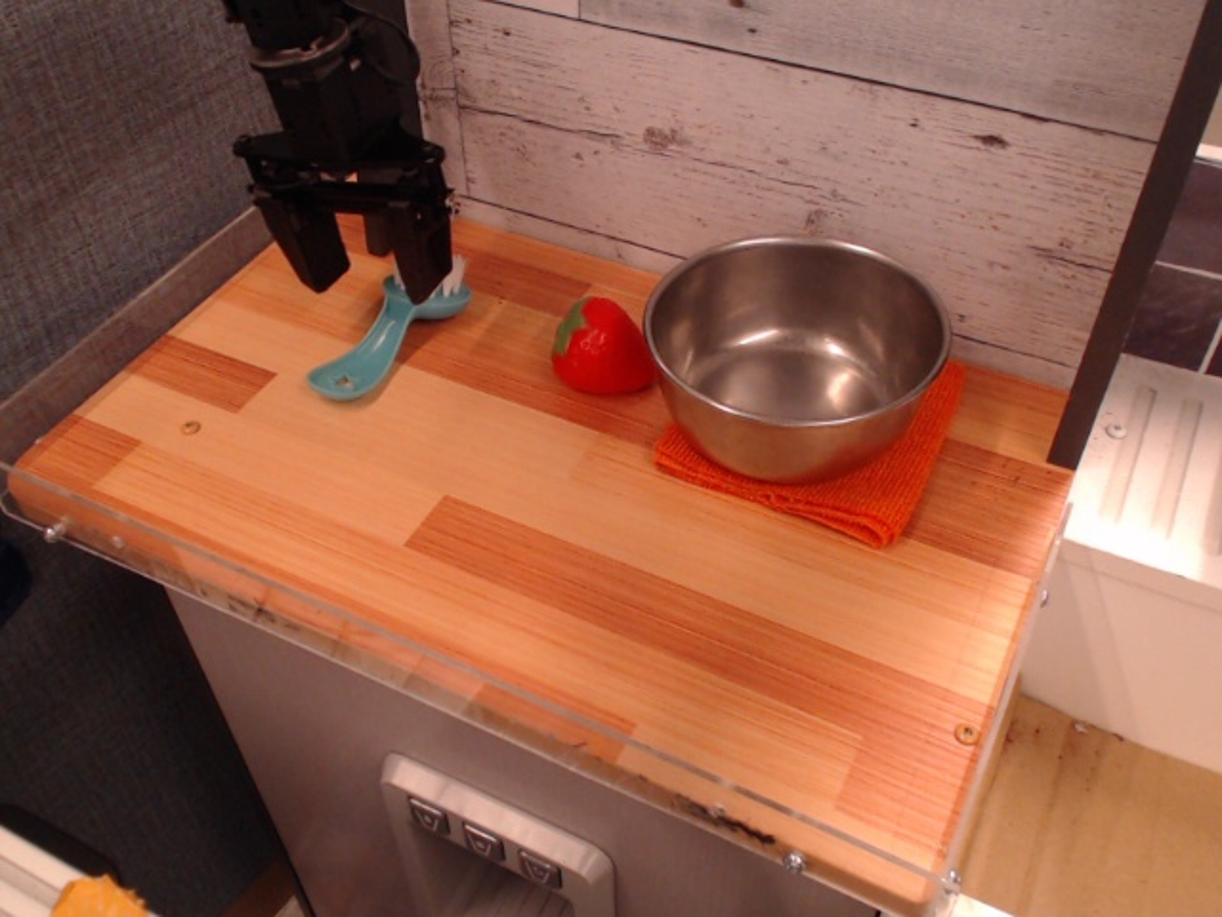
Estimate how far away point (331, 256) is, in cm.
52.5
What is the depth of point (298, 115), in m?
0.455
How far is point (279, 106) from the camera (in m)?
0.455
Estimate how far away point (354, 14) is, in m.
0.462
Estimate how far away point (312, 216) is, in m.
0.515
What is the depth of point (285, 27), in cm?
43.0
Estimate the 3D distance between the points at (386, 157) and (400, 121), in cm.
3.2
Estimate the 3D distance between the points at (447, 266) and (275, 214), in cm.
7.5
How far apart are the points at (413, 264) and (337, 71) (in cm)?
8.0
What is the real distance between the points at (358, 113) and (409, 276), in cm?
6.8
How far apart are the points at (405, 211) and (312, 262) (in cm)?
7.3
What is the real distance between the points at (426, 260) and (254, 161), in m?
0.089
